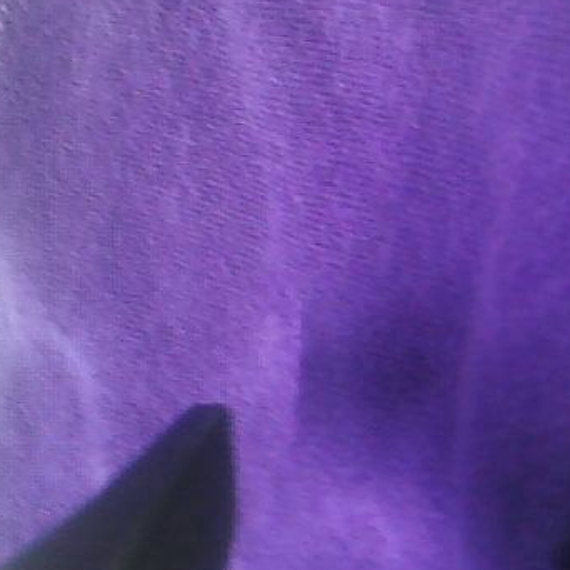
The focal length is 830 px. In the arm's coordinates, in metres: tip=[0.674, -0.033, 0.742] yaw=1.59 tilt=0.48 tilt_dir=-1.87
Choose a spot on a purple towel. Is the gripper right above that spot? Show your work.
Purple towel: at (397, 167)
Where the gripper would land: (414, 453)
Error right in the image ≈ -0.002 m
Error up in the image ≈ 0.042 m
Image right, in the arm's axes = (cos(yaw), sin(yaw)) = (cos(1.59), sin(1.59)) = (-0.019, 1.000)
Image up, in the arm's axes = (-sin(yaw), cos(yaw)) = (-1.000, -0.019)
Move = error right × image right + error up × image up = -0.002 × (-0.019, 1.000) + 0.042 × (-1.000, -0.019) = (-0.042, -0.003) m
Goal = tip + move = (0.674, -0.033) + (-0.042, -0.003) = (0.632, -0.036) m
Distance to move = √((-0.042)² + (-0.003)²) = 0.042 m
Lined up (within 0.02 m)? 0.042 ≥ 0.02, so no
